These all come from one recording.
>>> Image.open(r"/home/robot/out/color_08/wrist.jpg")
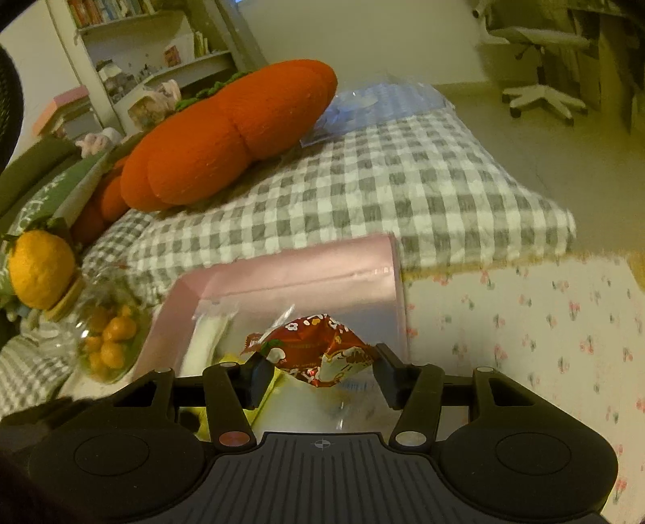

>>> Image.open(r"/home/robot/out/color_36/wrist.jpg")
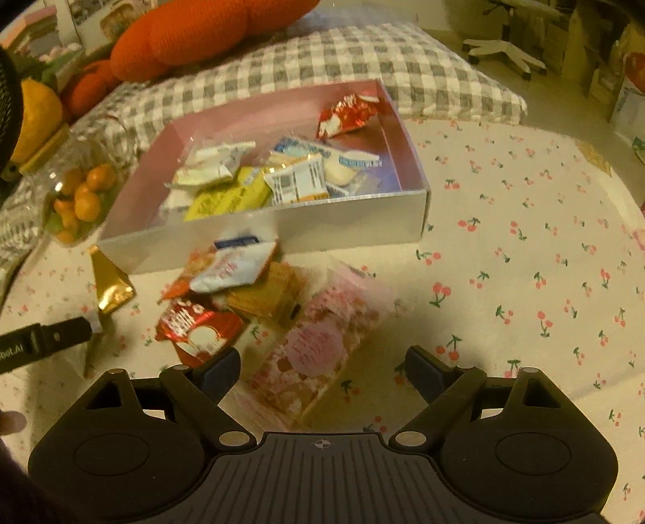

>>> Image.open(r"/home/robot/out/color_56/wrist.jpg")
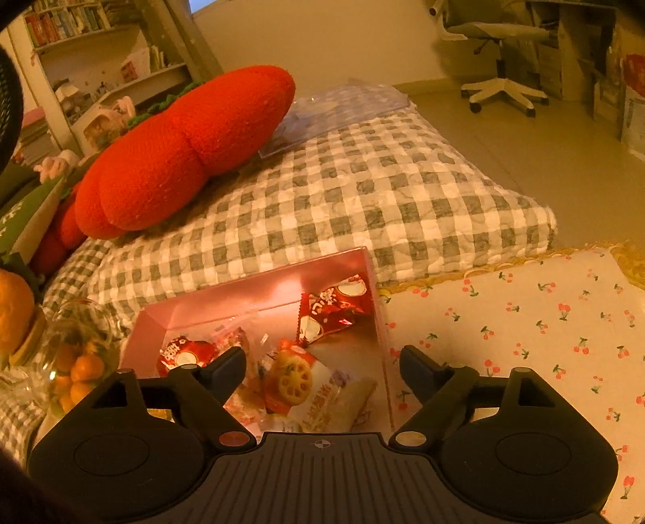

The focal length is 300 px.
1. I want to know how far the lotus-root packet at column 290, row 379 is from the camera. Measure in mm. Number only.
187
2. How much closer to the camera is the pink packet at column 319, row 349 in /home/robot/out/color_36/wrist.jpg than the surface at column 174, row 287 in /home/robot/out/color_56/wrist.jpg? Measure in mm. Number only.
159
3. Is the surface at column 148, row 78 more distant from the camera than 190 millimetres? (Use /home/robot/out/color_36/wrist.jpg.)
yes
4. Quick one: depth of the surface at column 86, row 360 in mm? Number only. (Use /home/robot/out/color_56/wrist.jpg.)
268
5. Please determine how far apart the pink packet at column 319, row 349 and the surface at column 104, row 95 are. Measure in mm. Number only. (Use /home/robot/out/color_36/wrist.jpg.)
779
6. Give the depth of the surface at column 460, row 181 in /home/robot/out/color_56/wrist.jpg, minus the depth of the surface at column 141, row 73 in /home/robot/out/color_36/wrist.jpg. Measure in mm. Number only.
-46
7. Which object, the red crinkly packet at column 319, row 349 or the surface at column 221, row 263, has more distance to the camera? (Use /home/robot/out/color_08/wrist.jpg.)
surface at column 221, row 263
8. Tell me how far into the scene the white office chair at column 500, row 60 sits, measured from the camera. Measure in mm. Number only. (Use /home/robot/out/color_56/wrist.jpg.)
1121
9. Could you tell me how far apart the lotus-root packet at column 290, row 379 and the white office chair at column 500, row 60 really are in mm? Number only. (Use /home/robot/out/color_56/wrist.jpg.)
1867
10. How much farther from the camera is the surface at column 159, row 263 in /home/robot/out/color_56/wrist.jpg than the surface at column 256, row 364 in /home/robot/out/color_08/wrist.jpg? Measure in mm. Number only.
204
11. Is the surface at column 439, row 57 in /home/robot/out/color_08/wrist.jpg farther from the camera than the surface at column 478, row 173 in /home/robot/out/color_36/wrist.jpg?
yes
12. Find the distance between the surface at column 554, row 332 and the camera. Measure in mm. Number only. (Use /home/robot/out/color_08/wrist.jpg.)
189
